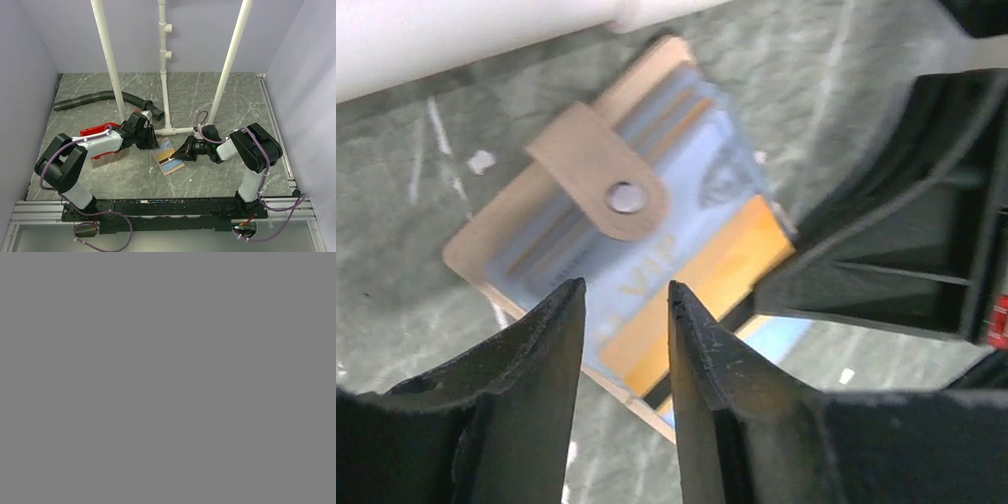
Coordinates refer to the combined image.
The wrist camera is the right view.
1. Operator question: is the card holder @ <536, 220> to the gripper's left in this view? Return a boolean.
True
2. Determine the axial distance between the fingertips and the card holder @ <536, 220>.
2.7 centimetres
